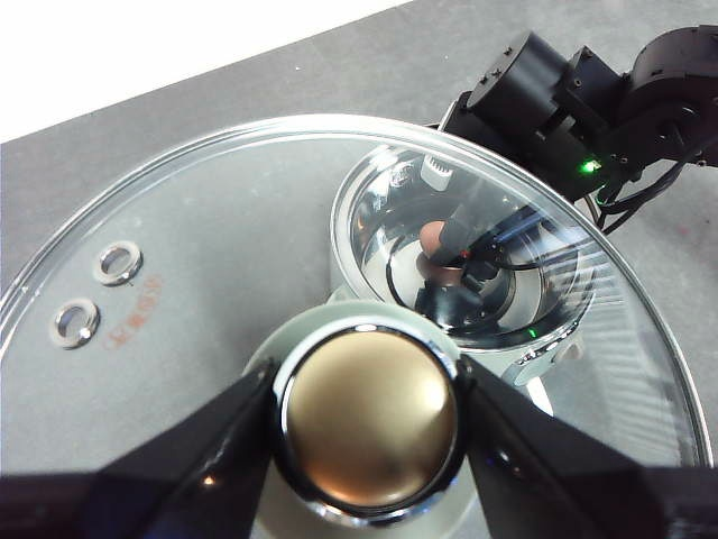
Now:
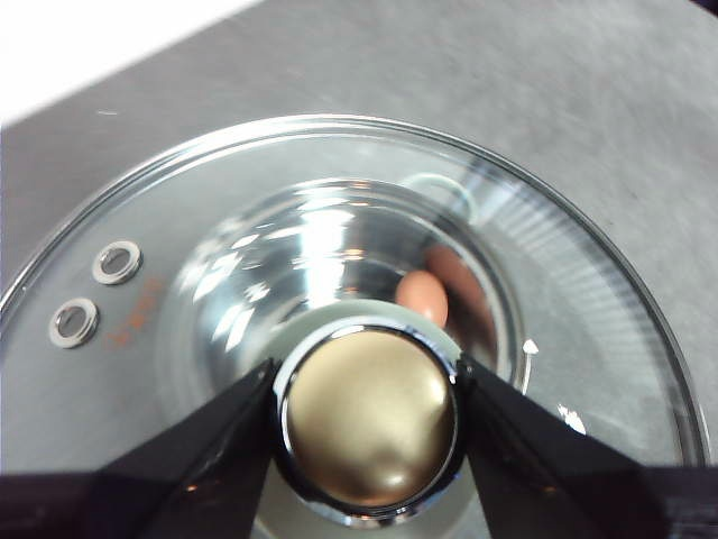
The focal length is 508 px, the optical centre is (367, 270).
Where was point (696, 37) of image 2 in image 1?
out of view
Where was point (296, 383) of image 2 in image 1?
moved
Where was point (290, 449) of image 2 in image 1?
moved
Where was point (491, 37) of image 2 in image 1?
[634, 52]
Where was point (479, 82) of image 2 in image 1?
hidden
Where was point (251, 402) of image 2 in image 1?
on the gripper
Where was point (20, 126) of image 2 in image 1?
[240, 69]
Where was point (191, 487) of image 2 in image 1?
on the gripper
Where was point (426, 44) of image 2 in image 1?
[572, 50]
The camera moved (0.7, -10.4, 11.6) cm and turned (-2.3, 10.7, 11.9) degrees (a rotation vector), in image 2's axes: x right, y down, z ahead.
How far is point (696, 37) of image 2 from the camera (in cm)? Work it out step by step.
In image 1: out of view, so can't triangulate
Estimated depth: about 71.2 cm
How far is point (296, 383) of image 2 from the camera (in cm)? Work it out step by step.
In image 1: it moved, so can't triangulate
Estimated depth: about 10.9 cm
